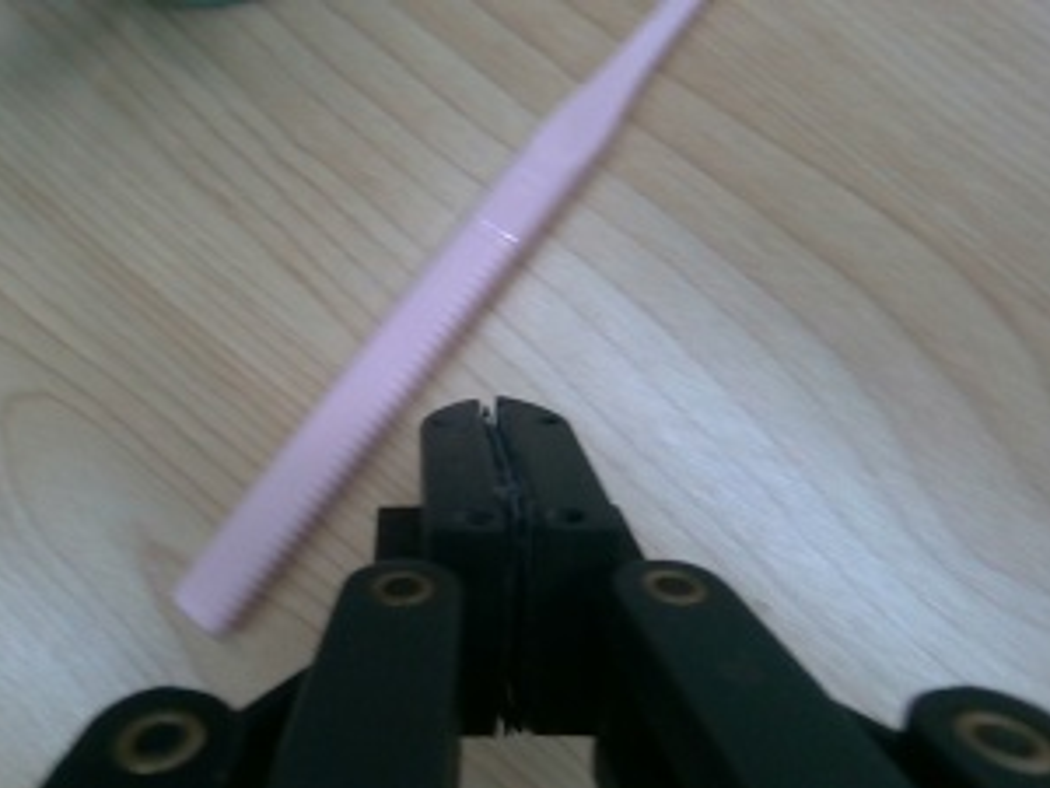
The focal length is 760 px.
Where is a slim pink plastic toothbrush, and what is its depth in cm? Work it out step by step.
Position in the image: (285, 499)
Opposite edges: (413, 285), (463, 323)
Apparent size = √((463 - 413)² + (323 - 285)²) = 63 px
Real size ≈ 1.2 cm
Depth = focal length · real size / apparent size = 760 · 1.2 / 63 = 14.5 cm
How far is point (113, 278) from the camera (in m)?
0.153
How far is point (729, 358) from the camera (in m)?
0.134
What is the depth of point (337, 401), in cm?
14.1
